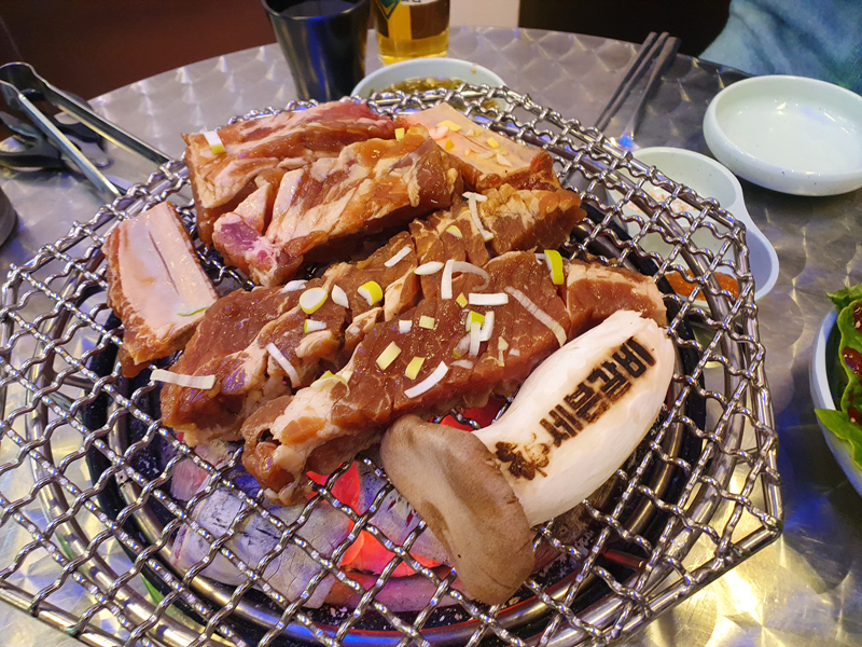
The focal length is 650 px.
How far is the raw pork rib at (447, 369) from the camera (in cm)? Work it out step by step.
Endpoints: (243, 463), (641, 274)
True size ≈ 18.4 cm
Size in the image = √((641 − 243)² + (463 − 274)²) = 441 px
Depth = focal length × true size ÷ size in the image = 650 × 18.4 ÷ 441 = 27.1 cm
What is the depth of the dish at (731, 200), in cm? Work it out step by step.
Endpoints: (647, 147), (770, 290)
True size ≈ 10.6 cm
Size in the image = √((770 − 647)² + (290 − 147)²) = 189 px
Depth = focal length × true size ÷ size in the image = 650 × 10.6 ÷ 189 = 36.5 cm
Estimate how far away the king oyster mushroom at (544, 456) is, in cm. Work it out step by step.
Endpoints: (423, 517), (672, 341)
True size ≈ 11.5 cm
Size in the image = √((672 − 423)² + (517 − 341)²) = 305 px
Depth = focal length × true size ÷ size in the image = 650 × 11.5 ÷ 305 = 24.5 cm
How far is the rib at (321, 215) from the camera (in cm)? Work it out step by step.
Endpoints: (222, 256), (446, 153)
True size ≈ 11.9 cm
Size in the image = √((446 − 222)² + (256 − 153)²) = 247 px
Depth = focal length × true size ÷ size in the image = 650 × 11.9 ÷ 247 = 31.3 cm
